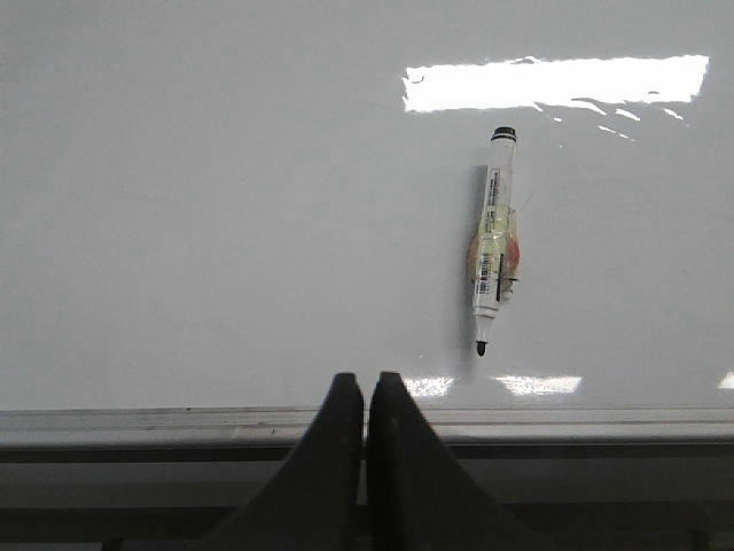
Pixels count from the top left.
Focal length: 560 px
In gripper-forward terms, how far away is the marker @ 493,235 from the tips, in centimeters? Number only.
21.0
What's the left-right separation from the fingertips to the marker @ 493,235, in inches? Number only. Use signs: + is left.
-3.0
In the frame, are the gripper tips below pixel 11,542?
no
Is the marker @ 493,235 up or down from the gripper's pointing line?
down
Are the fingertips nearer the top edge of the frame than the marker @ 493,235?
no
